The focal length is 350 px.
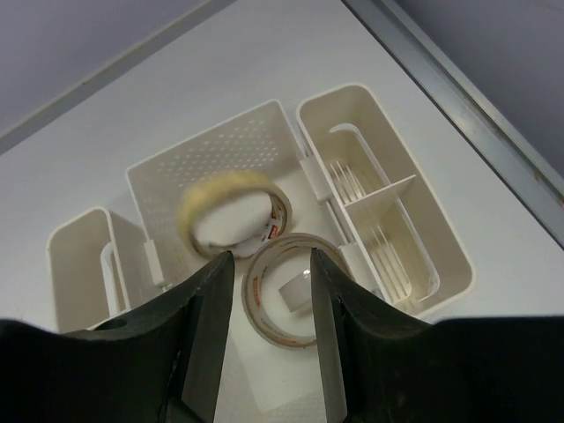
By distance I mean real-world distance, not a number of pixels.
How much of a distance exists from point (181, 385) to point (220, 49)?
38.1 cm

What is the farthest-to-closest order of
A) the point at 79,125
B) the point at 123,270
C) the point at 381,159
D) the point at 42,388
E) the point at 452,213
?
the point at 79,125
the point at 452,213
the point at 381,159
the point at 123,270
the point at 42,388

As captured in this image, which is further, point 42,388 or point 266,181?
point 266,181

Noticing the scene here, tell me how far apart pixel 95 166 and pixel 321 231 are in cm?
25.0

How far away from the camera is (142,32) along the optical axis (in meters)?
0.409

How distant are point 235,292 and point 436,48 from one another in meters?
0.311

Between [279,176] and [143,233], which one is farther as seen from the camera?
[279,176]

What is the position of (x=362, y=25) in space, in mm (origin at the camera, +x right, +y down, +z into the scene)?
(83, -199, 364)

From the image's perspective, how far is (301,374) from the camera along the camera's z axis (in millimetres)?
283

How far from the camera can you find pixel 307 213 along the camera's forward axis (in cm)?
31.2

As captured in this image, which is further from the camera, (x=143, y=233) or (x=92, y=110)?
(x=92, y=110)

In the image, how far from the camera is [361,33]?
14.18 inches

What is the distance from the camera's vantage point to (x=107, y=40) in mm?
396

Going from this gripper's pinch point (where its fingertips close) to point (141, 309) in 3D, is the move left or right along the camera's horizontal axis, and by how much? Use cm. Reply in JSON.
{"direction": "left", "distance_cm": 3.1}

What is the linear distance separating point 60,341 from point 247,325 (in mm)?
271

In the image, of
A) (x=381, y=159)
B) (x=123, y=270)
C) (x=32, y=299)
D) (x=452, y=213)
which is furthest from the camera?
(x=32, y=299)

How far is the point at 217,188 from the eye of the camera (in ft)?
0.859

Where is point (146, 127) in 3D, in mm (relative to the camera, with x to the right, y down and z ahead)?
(-147, -93, 371)

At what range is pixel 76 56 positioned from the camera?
393 millimetres

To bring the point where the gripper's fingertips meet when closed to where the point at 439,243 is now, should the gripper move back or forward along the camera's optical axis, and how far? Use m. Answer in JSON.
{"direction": "forward", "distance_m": 0.033}

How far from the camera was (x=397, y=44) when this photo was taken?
1.179ft

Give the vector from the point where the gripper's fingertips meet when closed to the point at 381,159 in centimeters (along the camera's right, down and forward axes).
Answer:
(6.5, -5.2, 6.3)

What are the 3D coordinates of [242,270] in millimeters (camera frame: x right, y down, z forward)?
(-36, 50, 308)

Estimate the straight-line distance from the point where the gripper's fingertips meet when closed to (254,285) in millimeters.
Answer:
137

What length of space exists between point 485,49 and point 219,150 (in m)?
0.267

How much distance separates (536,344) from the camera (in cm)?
3.2

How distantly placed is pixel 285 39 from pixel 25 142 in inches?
12.49
